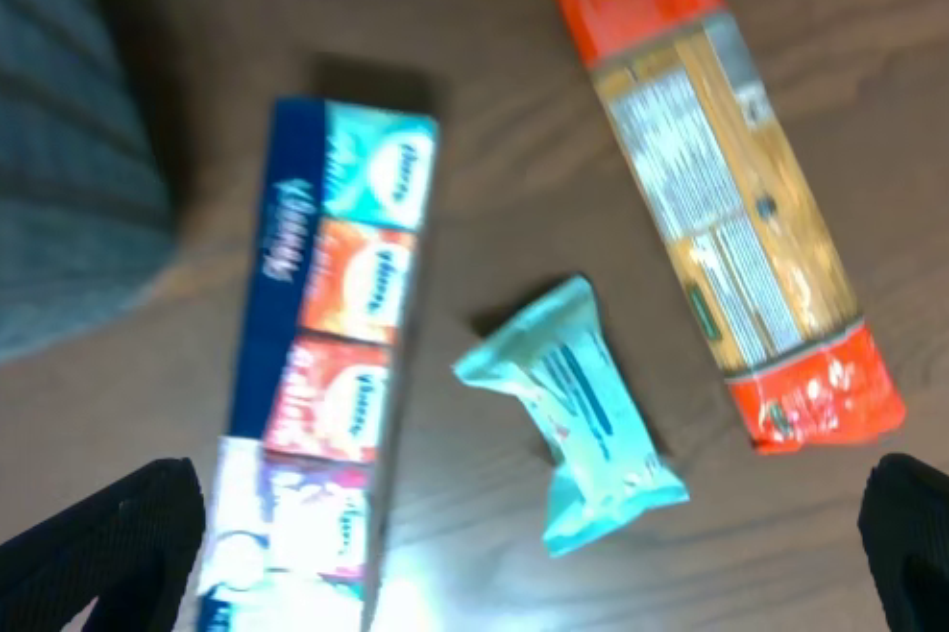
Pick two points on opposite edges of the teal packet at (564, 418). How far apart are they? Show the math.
Physical size ≈ 12.1 cm
Endpoints: (515, 313), (617, 529)
Apparent size = √((617 − 515)² + (529 − 313)²) = 239 px
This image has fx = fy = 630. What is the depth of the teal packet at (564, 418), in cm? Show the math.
Depth = focal length × physical size / apparent size = 630 × 12.1 / 239 = 31.9 cm
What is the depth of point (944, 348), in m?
0.38
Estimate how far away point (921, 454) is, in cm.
37.6
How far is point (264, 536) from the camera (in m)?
0.27
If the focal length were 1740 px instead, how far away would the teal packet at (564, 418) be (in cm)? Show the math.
Depth = focal length × physical size / apparent size = 1740 × 12.1 / 239 = 88.1 cm
